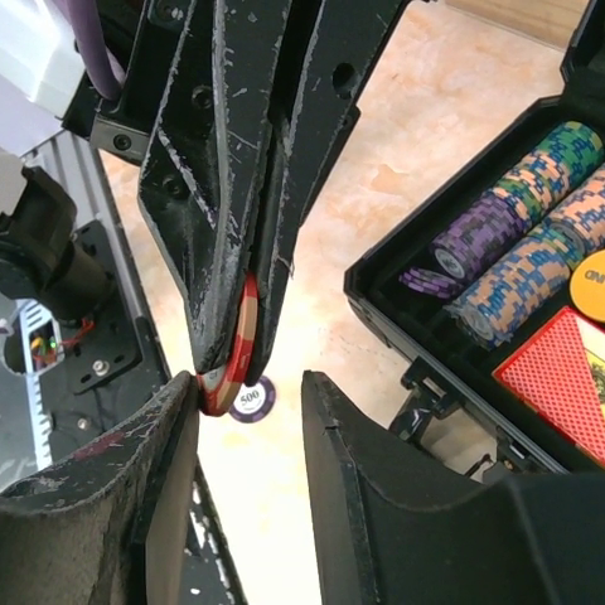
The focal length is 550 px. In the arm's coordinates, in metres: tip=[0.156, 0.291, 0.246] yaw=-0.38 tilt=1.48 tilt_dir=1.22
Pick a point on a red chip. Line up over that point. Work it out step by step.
Red chip: pixel (221, 383)
Where the gripper would land: (253, 381)
Error right in the picture ≈ 0.000 m
Error up in the picture ≈ -0.010 m
Picture right, in the arm's axes = (cos(yaw), sin(yaw)) = (cos(-0.38), sin(-0.38)) = (0.929, -0.371)
Picture up, in the arm's axes = (-sin(yaw), cos(yaw)) = (0.371, 0.929)
Move = error right × picture right + error up × picture up = 0.000 × (0.929, -0.371) + (-0.010) × (0.371, 0.929) = (-0.004, -0.009) m
Target = tip + move = (0.156, 0.291) + (-0.004, -0.009) = (0.152, 0.282) m
Distance to move = √((-0.004)² + (-0.009)²) = 0.010 m
Lined up before moving (within 0.02 m)? 0.010 < 0.02, so yes
